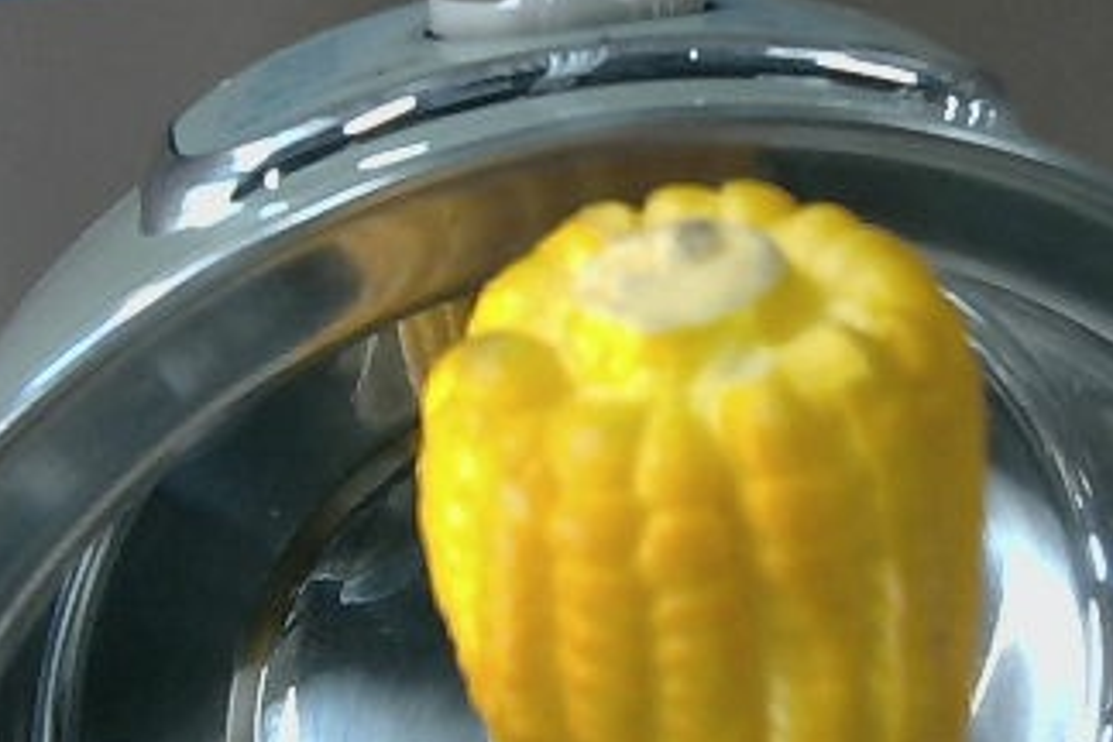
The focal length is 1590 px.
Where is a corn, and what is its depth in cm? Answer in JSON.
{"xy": [705, 420], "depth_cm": 15.8}
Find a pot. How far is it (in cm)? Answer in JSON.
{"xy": [111, 692], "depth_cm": 26.1}
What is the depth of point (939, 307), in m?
0.169
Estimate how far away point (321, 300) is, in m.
0.181
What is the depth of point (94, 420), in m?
0.176
